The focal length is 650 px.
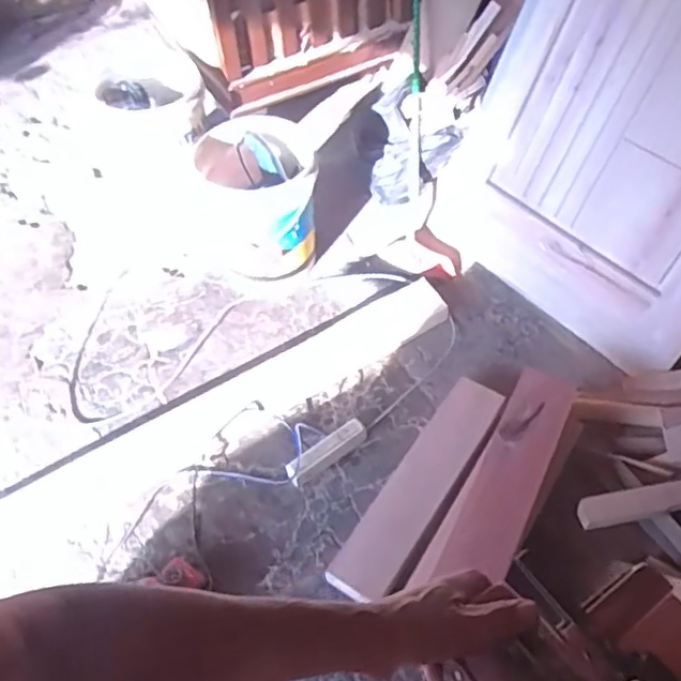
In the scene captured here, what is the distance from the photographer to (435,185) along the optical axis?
6.292ft

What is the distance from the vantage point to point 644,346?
1548mm

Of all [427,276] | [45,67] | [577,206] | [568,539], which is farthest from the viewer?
[45,67]

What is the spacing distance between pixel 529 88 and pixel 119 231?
4.022 ft

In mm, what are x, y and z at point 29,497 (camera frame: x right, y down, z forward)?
(-671, 338, 1425)

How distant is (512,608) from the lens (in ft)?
1.612

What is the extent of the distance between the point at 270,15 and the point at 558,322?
1.195 meters

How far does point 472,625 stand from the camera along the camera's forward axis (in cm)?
48.6

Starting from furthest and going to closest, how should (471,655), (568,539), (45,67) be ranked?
(45,67) > (568,539) > (471,655)

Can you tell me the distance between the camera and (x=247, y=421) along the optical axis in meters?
1.522

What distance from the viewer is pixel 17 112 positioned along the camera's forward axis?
2208mm

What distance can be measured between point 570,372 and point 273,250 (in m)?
0.823

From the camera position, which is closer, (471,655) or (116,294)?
(471,655)

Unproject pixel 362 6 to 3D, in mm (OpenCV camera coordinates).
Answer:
(68, -1025, 1961)

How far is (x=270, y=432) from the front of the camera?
60.19 inches

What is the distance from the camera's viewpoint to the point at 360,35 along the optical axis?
202.5 centimetres

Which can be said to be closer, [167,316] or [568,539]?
[568,539]

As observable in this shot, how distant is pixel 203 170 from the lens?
1691 millimetres

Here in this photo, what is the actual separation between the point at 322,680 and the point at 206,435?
1.888ft

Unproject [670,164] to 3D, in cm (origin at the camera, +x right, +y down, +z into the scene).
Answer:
(74.8, -39.9, 143.1)

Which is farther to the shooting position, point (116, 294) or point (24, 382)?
point (116, 294)

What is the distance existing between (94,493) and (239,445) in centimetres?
32.4

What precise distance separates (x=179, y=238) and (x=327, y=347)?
54.8 cm
